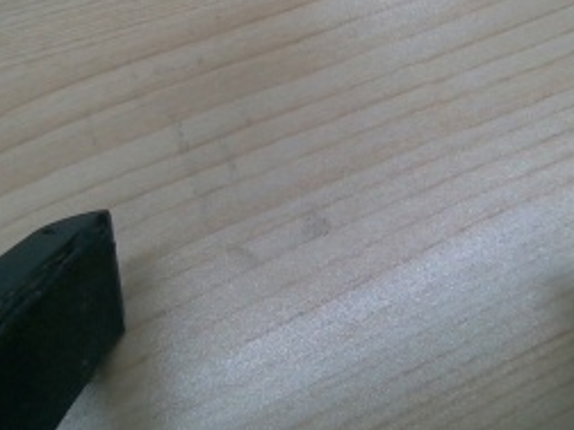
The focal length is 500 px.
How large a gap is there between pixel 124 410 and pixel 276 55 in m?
0.09

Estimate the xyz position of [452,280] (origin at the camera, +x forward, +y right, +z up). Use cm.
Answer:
(9.7, 3.3, -1.3)

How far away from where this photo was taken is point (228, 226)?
10.4 cm

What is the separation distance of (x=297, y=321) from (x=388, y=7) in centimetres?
8.6

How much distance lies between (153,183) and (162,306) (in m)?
0.03

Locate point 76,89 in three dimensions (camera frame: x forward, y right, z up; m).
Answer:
(0.121, -0.051, 0.030)

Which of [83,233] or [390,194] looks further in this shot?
[390,194]

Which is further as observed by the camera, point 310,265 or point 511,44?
point 511,44

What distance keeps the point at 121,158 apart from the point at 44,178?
17 mm

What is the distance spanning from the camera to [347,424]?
0.09 meters

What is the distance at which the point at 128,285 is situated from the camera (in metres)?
0.10

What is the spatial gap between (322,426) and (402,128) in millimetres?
65

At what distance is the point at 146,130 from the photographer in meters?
0.12

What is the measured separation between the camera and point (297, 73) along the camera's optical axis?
0.12 m

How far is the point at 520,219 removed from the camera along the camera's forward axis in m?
0.10

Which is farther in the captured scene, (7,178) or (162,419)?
(7,178)

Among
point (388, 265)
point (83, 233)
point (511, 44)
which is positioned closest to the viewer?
point (83, 233)

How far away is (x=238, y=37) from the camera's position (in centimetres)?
12.6

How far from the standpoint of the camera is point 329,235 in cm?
10.2

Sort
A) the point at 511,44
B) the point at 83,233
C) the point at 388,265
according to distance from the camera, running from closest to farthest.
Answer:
1. the point at 83,233
2. the point at 388,265
3. the point at 511,44

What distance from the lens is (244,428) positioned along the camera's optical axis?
0.286 feet

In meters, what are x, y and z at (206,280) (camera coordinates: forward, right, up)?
(0.099, -0.016, -0.013)

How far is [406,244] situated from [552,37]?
0.233 ft
